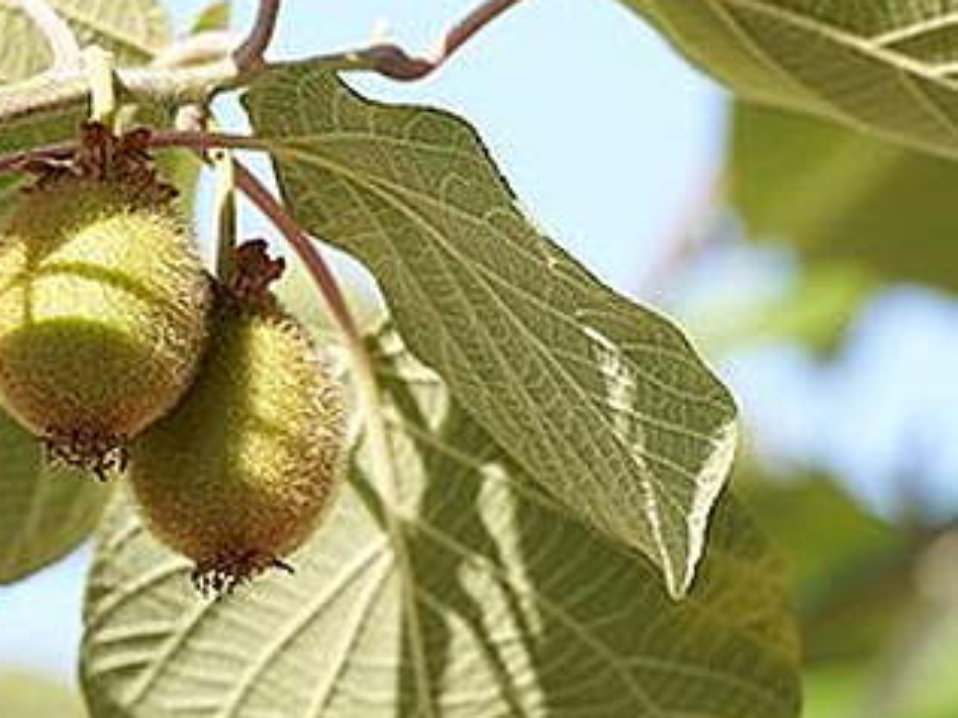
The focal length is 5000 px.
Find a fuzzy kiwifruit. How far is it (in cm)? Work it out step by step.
Pixel: (244, 440)
Edges: (213, 592), (265, 249)
Size in the image = √((265 − 213)² + (592 − 249)²) = 347 px
Physical size ≈ 5.1 cm
Distance = focal length × physical size / size in the image = 5000 × 5.1 / 347 = 73.5 cm
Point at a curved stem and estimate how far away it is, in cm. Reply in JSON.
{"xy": [462, 28], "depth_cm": 79.3}
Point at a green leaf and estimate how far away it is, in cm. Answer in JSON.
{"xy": [441, 713], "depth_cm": 87.7}
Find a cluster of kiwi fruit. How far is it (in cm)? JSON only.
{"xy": [53, 371], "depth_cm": 71.5}
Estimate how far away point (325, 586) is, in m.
0.879
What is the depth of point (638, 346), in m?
0.735
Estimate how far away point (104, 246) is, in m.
0.716
